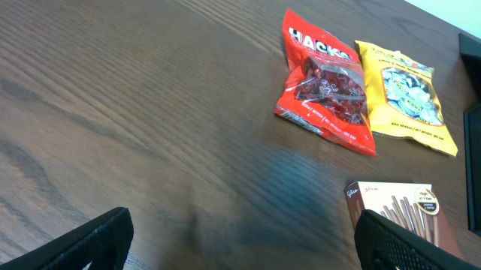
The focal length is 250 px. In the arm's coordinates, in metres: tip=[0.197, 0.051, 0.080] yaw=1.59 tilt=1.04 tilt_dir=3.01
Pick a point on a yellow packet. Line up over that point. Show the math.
Yellow packet: pixel (403, 102)
Spot straight below the gripper: (208, 250)
Offset right in the picture: about 0.198 m
Offset up in the picture: about 0.151 m
Picture right, in the arm's axes = (cos(yaw), sin(yaw)) = (cos(1.59), sin(1.59)) = (-0.019, 1.000)
Picture up, in the arm's axes = (-sin(yaw), cos(yaw)) = (-1.000, -0.019)
Move = offset right * picture right + offset up * picture up = 0.198 * (-0.019, 1.000) + 0.151 * (-1.000, -0.019) = (-0.155, 0.195) m
Goal = tip + move = (0.197, 0.051) + (-0.155, 0.195) = (0.042, 0.246) m
Distance to move = sqrt((-0.155)^2 + 0.195^2) = 0.249 m
Lined up before the move (within 0.02 m)? 0.249 >= 0.02, so no
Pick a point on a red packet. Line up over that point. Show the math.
Red packet: pixel (321, 102)
Spot straight below the gripper: (208, 250)
Offset right in the picture: about 0.089 m
Offset up in the picture: about 0.124 m
Picture right, in the arm's axes = (cos(yaw), sin(yaw)) = (cos(1.59), sin(1.59)) = (-0.019, 1.000)
Picture up, in the arm's axes = (-sin(yaw), cos(yaw)) = (-1.000, -0.019)
Move = offset right * picture right + offset up * picture up = 0.089 * (-0.019, 1.000) + 0.124 * (-1.000, -0.019) = (-0.126, 0.087) m
Goal = tip + move = (0.197, 0.051) + (-0.126, 0.087) = (0.071, 0.138) m
Distance to move = sqrt((-0.126)^2 + 0.087^2) = 0.153 m
Lined up before the move (within 0.02 m)? 0.153 >= 0.02, so no
